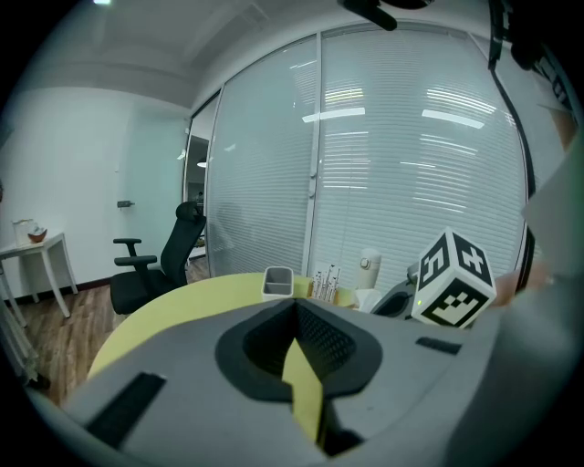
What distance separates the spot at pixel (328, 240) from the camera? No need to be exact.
65 centimetres
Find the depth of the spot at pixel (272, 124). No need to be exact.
71 centimetres
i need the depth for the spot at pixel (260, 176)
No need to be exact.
80 centimetres
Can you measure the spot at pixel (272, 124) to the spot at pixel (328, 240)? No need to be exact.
76 centimetres
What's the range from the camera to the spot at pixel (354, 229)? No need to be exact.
58 centimetres
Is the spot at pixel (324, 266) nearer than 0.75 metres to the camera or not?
yes
